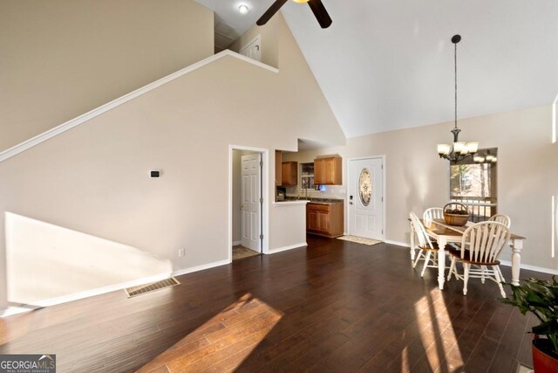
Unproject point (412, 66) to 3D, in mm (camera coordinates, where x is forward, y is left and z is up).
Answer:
(4406, -2526, 2254)

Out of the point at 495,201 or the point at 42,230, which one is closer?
the point at 42,230

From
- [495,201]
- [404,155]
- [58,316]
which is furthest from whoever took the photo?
[404,155]

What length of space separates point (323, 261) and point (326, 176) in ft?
9.75

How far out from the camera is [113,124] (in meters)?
3.25

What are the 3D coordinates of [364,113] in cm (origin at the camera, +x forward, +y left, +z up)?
(581, -211, 180)

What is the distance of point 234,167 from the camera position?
18.7 feet

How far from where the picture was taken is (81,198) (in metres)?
3.07

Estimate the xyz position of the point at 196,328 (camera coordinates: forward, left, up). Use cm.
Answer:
(242, 85, -147)

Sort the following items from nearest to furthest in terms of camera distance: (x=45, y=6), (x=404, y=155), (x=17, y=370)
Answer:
1. (x=17, y=370)
2. (x=45, y=6)
3. (x=404, y=155)

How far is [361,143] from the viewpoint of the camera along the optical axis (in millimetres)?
6441

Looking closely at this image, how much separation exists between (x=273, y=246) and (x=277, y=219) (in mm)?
589

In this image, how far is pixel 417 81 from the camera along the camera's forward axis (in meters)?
4.60

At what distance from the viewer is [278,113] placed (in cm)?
514

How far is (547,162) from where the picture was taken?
12.9 ft

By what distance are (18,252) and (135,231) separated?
1175 millimetres

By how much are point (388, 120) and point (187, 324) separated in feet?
18.7

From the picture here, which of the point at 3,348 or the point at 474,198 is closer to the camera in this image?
the point at 3,348

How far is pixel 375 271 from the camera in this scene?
400cm

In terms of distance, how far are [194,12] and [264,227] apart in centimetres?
484

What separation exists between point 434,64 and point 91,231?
20.0ft

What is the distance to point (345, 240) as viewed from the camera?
6.14m

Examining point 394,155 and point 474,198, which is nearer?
point 474,198
